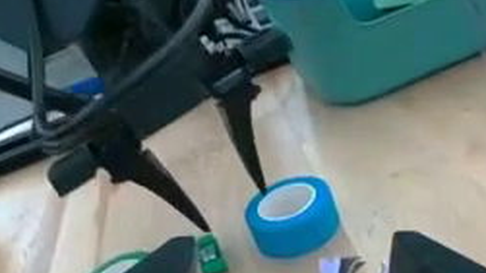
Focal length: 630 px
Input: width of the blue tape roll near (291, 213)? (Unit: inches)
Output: My estimate is 2.4 inches.
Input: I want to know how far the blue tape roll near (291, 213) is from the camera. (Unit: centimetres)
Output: Its depth is about 45.6 centimetres.
